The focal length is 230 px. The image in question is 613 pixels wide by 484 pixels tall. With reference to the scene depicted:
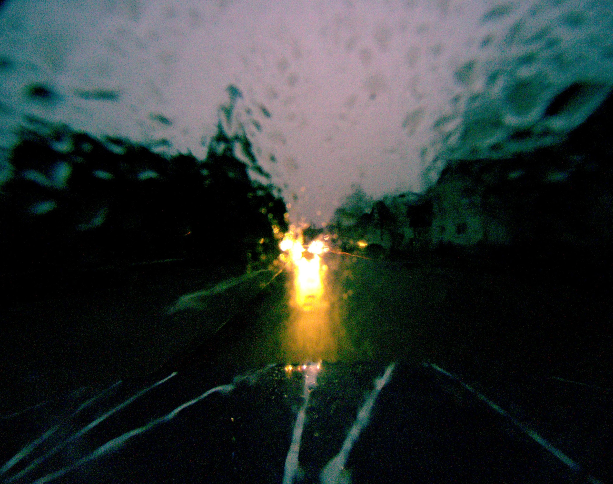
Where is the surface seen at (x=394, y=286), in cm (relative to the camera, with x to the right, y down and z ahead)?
(348, 177, 906)

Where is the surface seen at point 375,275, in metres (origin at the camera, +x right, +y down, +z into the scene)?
(3.62, 1.77, 12.08)

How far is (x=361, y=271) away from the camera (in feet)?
45.7

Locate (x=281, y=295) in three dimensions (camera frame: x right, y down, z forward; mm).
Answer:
(-816, 1732, 7571)

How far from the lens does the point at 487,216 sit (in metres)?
19.7

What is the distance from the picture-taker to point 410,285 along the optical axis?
9.45 metres

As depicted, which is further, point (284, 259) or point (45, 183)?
point (284, 259)

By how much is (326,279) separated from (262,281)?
115 inches

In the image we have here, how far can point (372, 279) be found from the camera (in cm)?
1081

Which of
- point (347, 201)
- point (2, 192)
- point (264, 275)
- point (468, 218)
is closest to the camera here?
point (264, 275)

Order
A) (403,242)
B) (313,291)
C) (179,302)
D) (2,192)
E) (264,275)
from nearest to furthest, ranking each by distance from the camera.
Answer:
(179,302) < (313,291) < (264,275) < (2,192) < (403,242)

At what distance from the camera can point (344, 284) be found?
9.57 m

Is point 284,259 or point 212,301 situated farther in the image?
point 284,259

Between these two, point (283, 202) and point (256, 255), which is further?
point (283, 202)

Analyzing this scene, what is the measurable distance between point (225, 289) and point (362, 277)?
6404mm

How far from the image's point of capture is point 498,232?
64.7 ft

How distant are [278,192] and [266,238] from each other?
15.0ft

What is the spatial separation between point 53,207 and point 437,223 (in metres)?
30.9

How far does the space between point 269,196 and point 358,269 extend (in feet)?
37.7

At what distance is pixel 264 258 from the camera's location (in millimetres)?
20544

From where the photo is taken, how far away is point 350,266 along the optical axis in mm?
16464

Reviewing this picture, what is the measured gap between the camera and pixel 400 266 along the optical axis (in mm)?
16494

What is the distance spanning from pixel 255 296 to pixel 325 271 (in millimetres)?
6987
